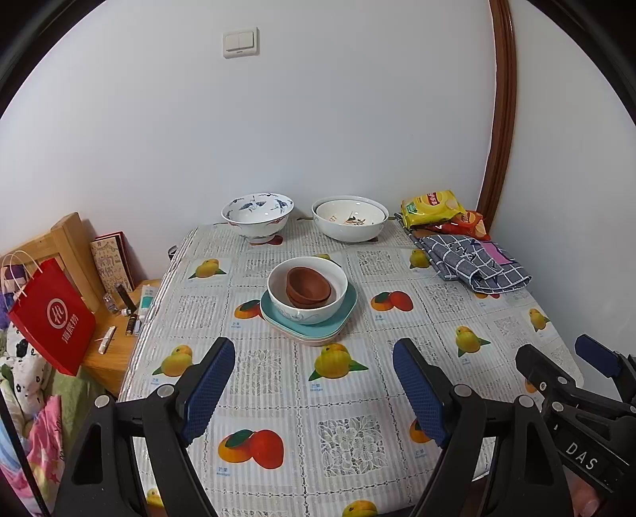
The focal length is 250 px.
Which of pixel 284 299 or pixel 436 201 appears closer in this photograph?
pixel 284 299

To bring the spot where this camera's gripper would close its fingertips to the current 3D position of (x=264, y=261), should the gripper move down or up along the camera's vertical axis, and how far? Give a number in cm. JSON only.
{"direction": "up", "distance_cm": 6.8}

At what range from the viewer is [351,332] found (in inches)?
15.40

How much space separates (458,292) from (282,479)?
0.468m

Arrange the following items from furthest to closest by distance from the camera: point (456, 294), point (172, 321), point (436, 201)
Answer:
1. point (436, 201)
2. point (456, 294)
3. point (172, 321)

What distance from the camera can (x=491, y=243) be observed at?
555 millimetres

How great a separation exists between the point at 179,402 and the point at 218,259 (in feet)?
1.674

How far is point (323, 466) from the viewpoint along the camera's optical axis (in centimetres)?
22.8

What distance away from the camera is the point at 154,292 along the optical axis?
63.6cm

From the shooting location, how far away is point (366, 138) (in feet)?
1.922

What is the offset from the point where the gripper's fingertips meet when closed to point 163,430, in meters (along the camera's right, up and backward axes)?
(-0.045, -0.012, 0.077)

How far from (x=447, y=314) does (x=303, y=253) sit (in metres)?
0.338

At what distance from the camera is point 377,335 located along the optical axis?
38.5 centimetres

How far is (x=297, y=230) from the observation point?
2.124 ft

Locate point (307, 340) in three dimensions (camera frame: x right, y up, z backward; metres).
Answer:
(-0.009, -0.092, -0.346)

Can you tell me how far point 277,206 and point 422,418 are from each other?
24.75 inches

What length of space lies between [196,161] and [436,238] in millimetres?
668

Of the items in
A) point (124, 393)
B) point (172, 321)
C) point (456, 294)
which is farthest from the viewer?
point (456, 294)

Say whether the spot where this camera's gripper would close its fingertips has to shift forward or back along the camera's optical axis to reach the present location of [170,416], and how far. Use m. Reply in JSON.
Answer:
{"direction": "back", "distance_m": 0.070}

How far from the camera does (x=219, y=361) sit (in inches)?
3.65

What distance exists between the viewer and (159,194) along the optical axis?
0.600 m

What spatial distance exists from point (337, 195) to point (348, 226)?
0.656ft

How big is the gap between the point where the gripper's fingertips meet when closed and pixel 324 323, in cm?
24.1

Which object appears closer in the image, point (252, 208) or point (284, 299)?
point (284, 299)

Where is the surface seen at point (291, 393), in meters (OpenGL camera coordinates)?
(-0.030, -0.158, -0.307)

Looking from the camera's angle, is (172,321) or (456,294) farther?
(456,294)

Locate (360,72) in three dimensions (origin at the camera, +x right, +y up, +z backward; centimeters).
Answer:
(12.1, 52.8, -45.9)
